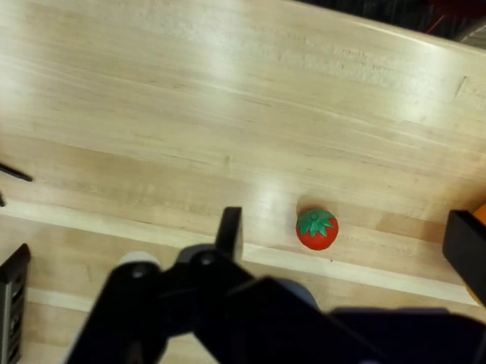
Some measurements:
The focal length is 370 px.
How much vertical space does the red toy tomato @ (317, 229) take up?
4.3 cm

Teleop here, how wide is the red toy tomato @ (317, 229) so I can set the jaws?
4.2 cm

